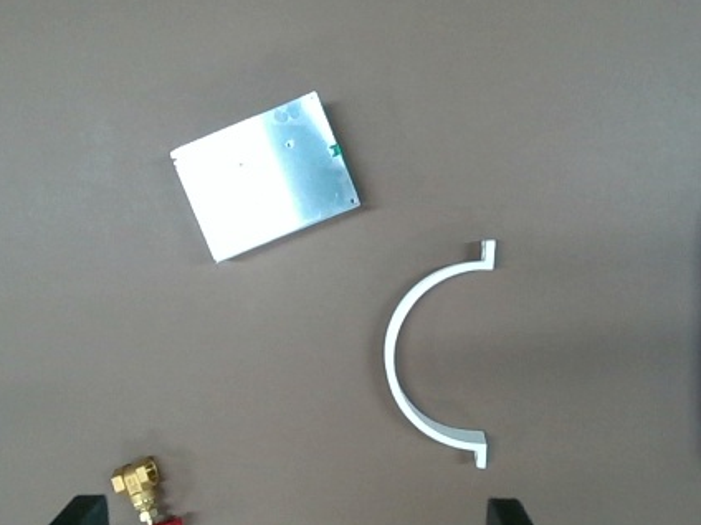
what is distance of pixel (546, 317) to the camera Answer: Approximately 569 mm.
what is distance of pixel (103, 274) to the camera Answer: Approximately 571 mm.
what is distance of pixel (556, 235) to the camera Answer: Approximately 565 mm.
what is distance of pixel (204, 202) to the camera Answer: Approximately 526 mm.
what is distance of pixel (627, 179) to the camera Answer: Approximately 561 mm.
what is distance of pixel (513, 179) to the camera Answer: Approximately 562 mm.
